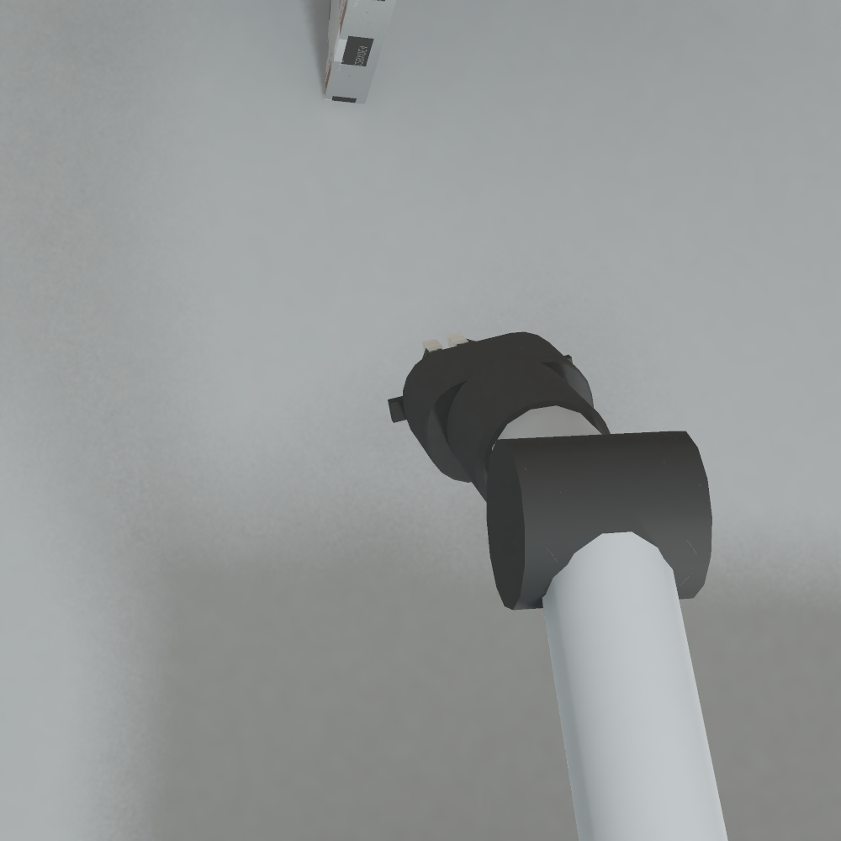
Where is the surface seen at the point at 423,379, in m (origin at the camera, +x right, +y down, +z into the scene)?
(0.001, -0.020, 0.843)

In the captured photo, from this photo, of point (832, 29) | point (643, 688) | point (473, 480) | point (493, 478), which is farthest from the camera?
point (832, 29)

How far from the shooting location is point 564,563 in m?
0.67

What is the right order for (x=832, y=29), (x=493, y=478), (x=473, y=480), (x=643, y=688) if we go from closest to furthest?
1. (x=643, y=688)
2. (x=493, y=478)
3. (x=473, y=480)
4. (x=832, y=29)

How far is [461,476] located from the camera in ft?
2.73

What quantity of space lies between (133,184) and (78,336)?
0.677 ft

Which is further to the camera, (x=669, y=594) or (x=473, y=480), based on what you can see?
(x=473, y=480)

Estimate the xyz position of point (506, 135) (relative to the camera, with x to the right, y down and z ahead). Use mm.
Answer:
(111, -366, 2231)

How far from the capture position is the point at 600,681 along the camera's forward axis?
2.097ft

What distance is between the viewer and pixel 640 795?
61.2 cm

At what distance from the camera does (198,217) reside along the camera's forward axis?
213.9 centimetres

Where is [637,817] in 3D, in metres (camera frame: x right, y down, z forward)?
(0.076, 0.139, 0.609)

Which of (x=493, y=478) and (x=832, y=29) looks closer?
(x=493, y=478)

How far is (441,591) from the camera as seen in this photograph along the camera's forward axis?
2.07 m

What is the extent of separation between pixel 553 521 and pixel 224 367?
4.801 ft

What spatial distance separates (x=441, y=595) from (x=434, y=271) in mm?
408

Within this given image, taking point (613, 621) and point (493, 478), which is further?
point (493, 478)

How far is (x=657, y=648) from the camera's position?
0.65 m

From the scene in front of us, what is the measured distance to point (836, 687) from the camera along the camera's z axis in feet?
6.96

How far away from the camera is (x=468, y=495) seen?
2107 millimetres

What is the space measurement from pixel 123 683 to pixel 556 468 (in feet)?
4.59

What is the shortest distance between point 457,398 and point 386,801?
4.188 feet

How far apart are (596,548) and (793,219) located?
1.68m
